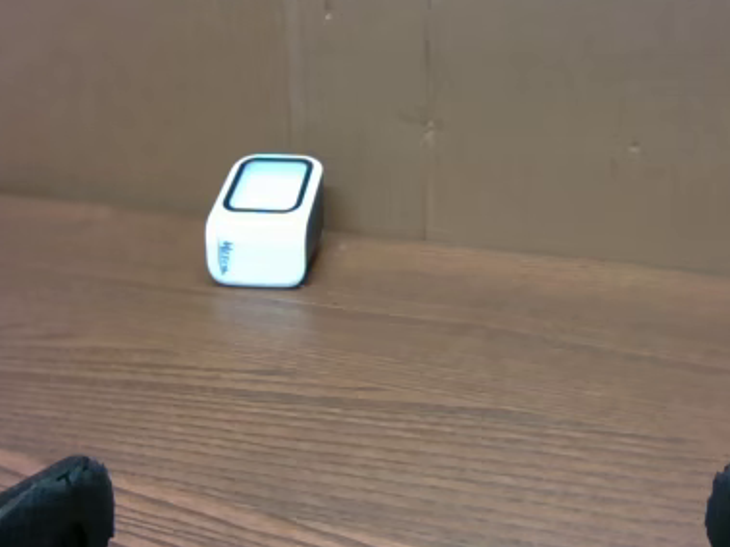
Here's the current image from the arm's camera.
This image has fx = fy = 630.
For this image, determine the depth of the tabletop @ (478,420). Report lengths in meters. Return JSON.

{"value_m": 0.398}

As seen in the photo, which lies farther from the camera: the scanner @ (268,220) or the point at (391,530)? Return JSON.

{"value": "scanner @ (268,220)"}

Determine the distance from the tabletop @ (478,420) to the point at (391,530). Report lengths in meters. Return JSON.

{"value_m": 0.102}

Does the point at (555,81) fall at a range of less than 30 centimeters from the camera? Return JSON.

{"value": false}

